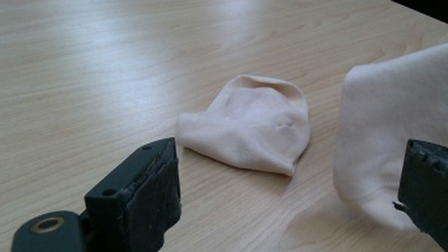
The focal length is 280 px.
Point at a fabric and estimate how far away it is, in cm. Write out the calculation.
Position in the image: (248, 132)
Endpoints: (196, 113), (308, 131)
Apparent size = sqrt((308 - 196)**2 + (131 - 113)**2) = 113 px
Physical size ~ 8.5 cm
Depth = focal length * physical size / apparent size = 280 * 8.5 / 113 = 21.1 cm
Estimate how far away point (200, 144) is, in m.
0.189
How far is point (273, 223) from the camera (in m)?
0.168
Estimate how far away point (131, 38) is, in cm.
30.4
